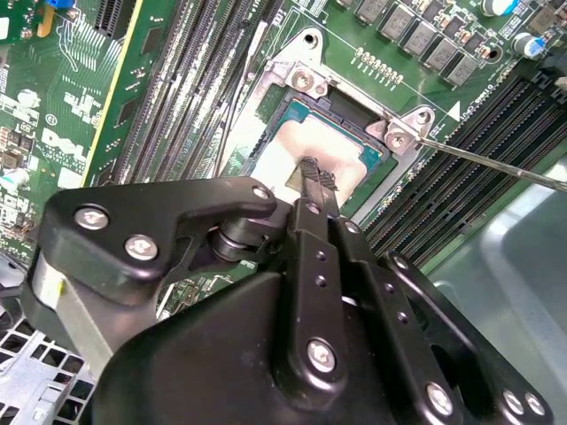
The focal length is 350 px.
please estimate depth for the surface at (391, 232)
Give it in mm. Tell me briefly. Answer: The depth of the surface at (391, 232) is 176 millimetres.
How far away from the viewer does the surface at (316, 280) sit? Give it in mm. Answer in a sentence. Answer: Along the camera's viewing axis, the surface at (316, 280) is 82 millimetres out.
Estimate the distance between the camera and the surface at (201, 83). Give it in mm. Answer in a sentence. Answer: In camera coordinates, the surface at (201, 83) has a depth of 142 millimetres.
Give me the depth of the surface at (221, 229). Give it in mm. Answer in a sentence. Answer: The surface at (221, 229) appears at a camera distance of 109 millimetres.
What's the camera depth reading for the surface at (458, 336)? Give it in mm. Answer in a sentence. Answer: The camera's distance to the surface at (458, 336) comes out to 96 millimetres.
